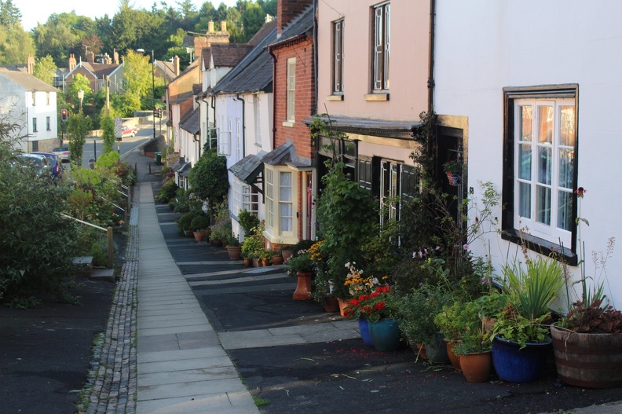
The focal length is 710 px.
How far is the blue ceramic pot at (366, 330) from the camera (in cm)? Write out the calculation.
Edge pixels: (362, 318), (368, 346)
Physical size ~ 37.9 cm
Size in pixels = sqrt((368 - 362)**2 + (346 - 318)**2) = 29 px
Depth = focal length * physical size / size in pixels = 710 * 37.9 / 29 = 927.9 cm
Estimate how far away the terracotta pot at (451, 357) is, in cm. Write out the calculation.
Edge pixels: (448, 339), (456, 371)
Physical size ~ 34.7 cm
Size in pixels = sqrt((456 - 448)**2 + (371 - 339)**2) = 33 px
Depth = focal length * physical size / size in pixels = 710 * 34.7 / 33 = 746.6 cm
